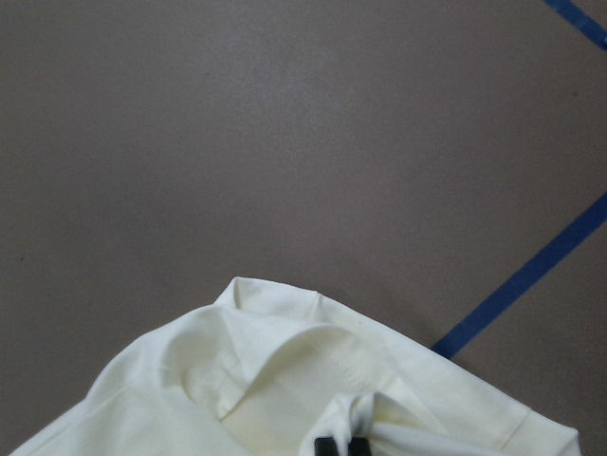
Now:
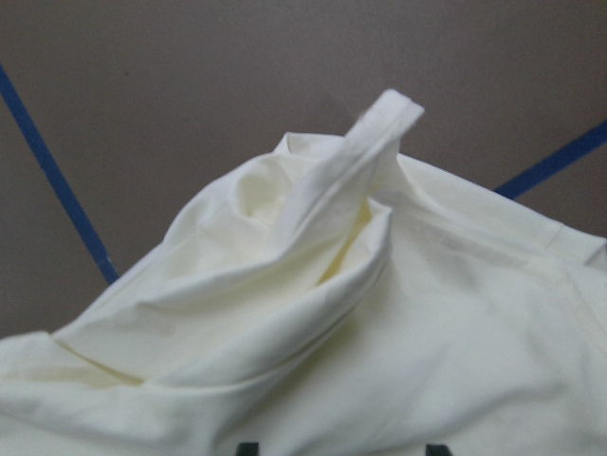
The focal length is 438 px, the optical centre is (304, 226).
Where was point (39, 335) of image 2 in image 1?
out of view
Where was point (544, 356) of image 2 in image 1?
out of view
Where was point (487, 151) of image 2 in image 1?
[406, 289]
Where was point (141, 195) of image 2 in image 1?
[38, 378]
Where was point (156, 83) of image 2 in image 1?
[50, 249]
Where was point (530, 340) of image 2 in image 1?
out of view
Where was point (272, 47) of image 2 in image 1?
[170, 199]
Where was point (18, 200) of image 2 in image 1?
out of view
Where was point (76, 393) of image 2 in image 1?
out of view
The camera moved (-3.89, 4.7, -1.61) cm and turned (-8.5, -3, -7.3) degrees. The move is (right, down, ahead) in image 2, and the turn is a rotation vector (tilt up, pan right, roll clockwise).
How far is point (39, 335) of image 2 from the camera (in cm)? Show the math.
Match in image 1: out of view, so can't triangulate
Estimated depth ≈ 25.9 cm
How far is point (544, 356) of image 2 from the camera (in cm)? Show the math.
Match in image 1: out of view, so can't triangulate
Estimated depth ≈ 19.6 cm
